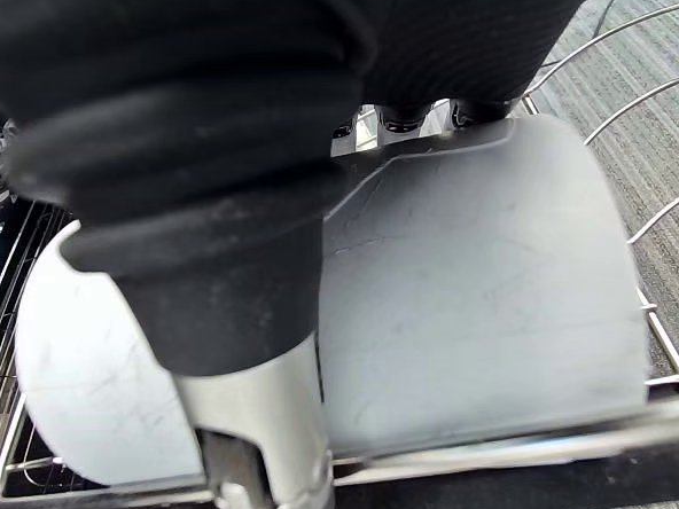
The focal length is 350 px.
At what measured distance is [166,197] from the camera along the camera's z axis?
4.6 centimetres

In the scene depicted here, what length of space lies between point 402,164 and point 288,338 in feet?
0.160

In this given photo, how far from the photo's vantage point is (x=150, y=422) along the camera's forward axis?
0.080m

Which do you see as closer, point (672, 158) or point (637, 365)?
point (637, 365)

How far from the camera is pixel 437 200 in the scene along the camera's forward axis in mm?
83

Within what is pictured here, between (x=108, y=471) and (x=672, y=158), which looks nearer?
(x=108, y=471)

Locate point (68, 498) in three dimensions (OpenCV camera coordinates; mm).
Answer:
(-80, 72, 96)

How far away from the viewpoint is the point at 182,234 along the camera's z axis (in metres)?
0.047

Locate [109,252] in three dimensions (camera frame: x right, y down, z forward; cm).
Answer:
(-3.3, 0.0, 4.8)

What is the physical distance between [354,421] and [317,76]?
7.4 centimetres

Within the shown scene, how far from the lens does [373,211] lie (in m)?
0.083

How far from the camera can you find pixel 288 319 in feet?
0.197

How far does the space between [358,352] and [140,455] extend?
5.8cm

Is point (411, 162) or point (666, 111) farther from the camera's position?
point (666, 111)

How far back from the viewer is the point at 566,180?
0.083 meters

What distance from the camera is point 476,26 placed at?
0.067 meters

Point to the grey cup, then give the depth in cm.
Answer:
(480, 304), 8.3 cm
